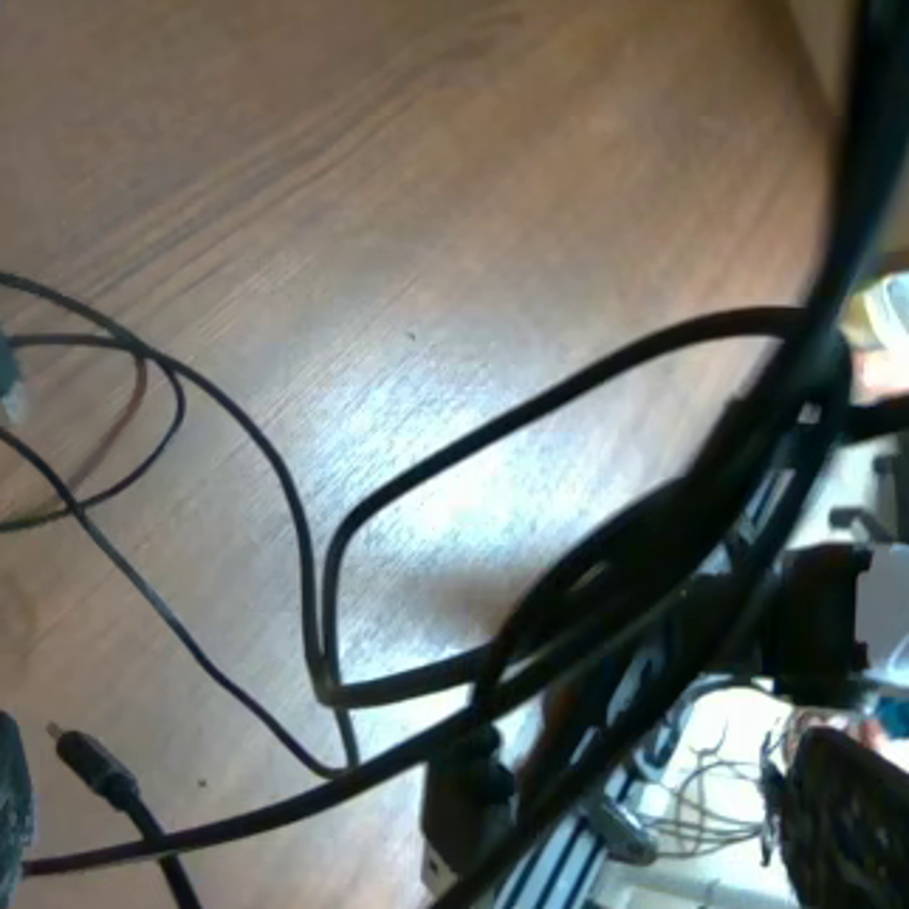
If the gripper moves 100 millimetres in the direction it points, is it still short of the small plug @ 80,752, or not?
yes

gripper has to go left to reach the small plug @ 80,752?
yes

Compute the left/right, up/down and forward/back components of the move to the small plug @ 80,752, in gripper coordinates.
130 millimetres to the left, 184 millimetres down, 187 millimetres forward

